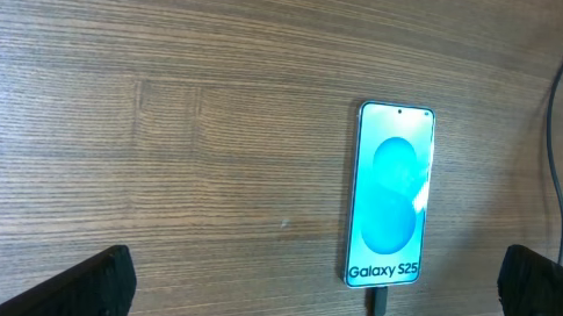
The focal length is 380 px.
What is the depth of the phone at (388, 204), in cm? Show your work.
Physical size: about 14.5 cm
Opposite edges: (381, 285), (398, 105)
Apparent size = sqrt((398 - 381)^2 + (285 - 105)^2) = 181 px
Distance from the camera = focal length * physical size / apparent size = 380 * 14.5 / 181 = 30.4 cm
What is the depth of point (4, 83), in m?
0.211
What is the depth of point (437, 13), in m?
0.323
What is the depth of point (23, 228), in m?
0.217
